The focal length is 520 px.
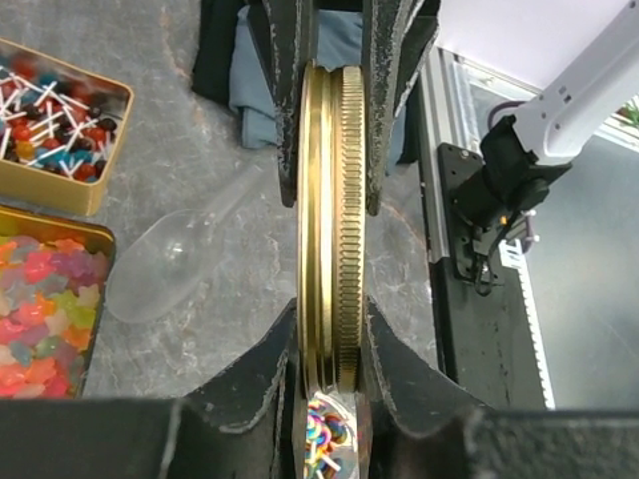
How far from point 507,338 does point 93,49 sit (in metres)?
0.537

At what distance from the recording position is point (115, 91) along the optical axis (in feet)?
1.549

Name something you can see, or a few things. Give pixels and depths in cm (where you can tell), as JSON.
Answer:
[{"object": "lid", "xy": [332, 213], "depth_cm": 10.5}, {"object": "clear scoop", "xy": [171, 264]}]

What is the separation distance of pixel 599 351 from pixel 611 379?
0.035m

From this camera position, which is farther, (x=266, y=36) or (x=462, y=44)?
(x=462, y=44)

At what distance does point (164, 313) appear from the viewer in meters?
0.437

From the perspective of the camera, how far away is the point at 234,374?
9.0 cm

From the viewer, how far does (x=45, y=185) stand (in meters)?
0.412

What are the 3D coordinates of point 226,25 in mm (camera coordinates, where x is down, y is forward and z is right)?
(-245, 600, -106)

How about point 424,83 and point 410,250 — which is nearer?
point 410,250

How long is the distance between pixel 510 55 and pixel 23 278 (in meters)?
0.758

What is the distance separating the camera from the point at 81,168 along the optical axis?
0.452 metres

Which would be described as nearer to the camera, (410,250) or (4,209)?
(4,209)

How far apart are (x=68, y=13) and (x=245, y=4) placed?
0.195m

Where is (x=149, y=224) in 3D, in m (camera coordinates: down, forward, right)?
(-0.014, 0.471, -0.151)

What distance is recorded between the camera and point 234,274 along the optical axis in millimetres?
481

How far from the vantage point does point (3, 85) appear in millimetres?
446

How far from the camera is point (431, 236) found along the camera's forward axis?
24.43 inches
